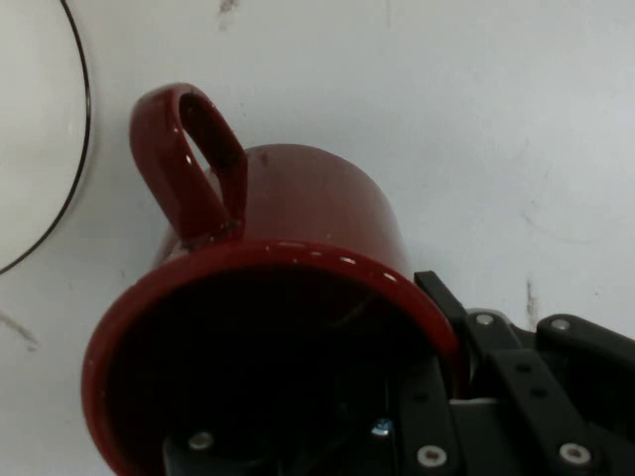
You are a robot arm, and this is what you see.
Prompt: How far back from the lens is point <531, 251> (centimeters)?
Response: 29.0

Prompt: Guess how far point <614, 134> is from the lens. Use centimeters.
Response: 27.9

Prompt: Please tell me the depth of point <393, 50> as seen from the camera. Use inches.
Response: 11.0

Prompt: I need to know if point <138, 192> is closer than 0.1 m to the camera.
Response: No.

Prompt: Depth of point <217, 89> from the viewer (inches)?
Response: 11.4

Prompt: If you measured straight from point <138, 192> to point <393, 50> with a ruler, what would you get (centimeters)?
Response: 14.2

